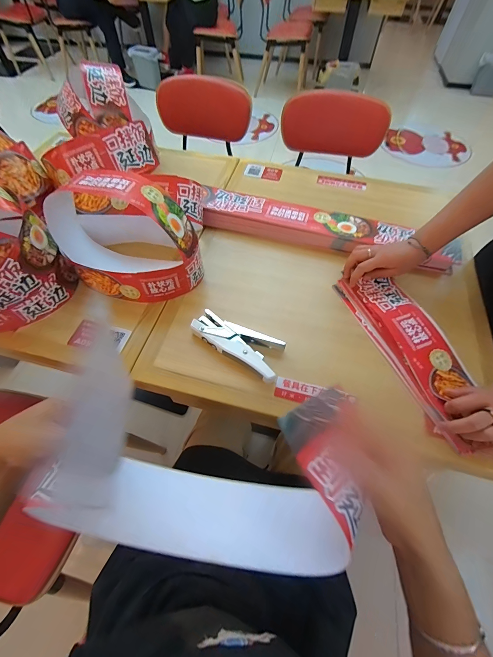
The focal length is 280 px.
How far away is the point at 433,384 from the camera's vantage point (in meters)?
0.45

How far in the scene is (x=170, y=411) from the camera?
1.13 meters

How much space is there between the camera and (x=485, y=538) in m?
1.25

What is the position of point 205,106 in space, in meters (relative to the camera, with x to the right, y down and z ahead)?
(-0.154, -0.831, 1.061)

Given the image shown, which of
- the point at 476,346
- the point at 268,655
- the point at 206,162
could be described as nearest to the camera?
the point at 268,655

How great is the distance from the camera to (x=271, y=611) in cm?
36.4

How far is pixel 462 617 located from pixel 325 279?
47.9 centimetres

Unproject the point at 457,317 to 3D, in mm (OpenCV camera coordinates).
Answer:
(405, -21, 546)

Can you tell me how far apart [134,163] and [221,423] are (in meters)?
0.58

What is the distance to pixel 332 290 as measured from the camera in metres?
0.56

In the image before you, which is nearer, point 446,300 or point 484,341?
point 484,341

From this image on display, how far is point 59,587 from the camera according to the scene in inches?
24.72

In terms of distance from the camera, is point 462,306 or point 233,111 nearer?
point 462,306

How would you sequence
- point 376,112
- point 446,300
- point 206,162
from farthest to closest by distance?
point 376,112 > point 206,162 > point 446,300

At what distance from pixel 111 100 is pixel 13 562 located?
3.060 ft

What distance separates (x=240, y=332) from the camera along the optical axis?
1.591 feet

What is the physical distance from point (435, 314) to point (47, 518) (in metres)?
0.66

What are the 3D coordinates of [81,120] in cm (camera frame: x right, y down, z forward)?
(-37.2, -46.9, 64.0)

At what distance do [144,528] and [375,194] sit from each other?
0.84 meters

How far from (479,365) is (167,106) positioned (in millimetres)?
1293

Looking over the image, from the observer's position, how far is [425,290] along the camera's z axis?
59.0 centimetres

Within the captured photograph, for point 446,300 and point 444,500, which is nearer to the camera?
point 446,300

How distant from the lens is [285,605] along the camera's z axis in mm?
378
